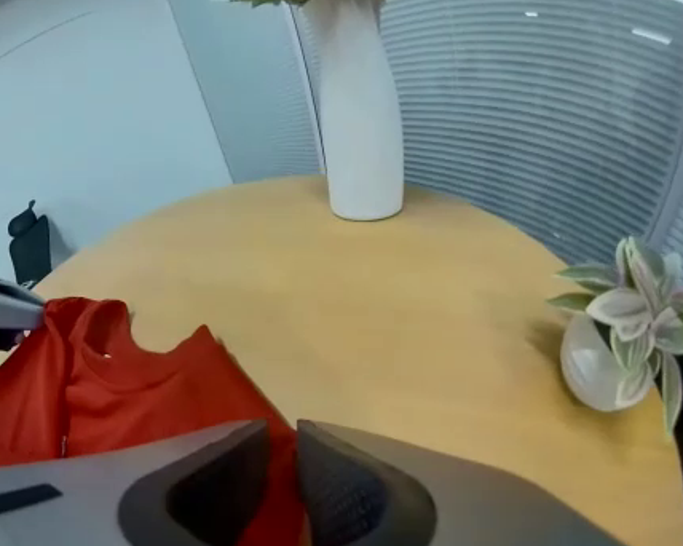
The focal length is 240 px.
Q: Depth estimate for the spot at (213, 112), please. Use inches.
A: 54.3 inches
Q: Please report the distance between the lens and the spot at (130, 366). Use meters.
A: 0.120 meters
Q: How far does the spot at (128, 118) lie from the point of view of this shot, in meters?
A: 1.105 meters
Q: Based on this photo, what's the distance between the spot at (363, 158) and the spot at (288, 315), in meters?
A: 0.182 meters
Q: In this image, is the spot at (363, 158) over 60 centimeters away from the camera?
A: no
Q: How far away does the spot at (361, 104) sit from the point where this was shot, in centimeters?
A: 22.0 centimeters
